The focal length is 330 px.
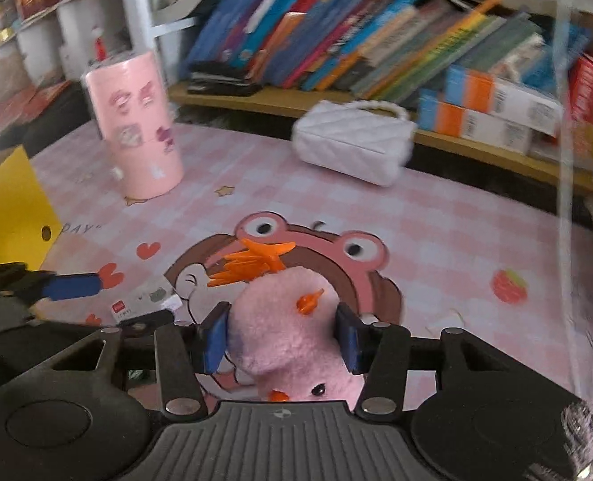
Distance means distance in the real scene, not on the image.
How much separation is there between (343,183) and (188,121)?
1.030 ft

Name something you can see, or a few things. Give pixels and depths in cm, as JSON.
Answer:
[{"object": "pink cartoon mat", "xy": [448, 229], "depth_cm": 30.2}, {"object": "pink plush duck", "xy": [292, 327], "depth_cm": 12.0}]

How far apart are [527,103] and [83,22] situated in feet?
3.231

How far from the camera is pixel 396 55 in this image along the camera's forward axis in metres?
0.381

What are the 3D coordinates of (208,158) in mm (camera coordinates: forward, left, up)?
(413, 114, 107)

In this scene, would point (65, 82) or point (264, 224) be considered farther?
point (65, 82)

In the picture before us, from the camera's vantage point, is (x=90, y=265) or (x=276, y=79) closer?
(x=90, y=265)

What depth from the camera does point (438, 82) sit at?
36.5cm

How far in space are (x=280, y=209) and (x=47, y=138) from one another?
0.563 meters

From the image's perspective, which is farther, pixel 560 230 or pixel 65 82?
pixel 65 82

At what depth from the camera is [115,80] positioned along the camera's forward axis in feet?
0.850

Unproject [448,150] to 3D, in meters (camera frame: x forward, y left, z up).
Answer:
(0.361, -0.184, 0.107)

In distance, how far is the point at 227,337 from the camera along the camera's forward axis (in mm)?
124

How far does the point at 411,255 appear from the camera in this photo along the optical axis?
28.0 centimetres

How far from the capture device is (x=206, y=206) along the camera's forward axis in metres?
0.341

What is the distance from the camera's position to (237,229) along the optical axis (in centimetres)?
31.2

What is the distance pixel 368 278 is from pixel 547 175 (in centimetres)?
26.8

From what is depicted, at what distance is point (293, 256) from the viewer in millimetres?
285
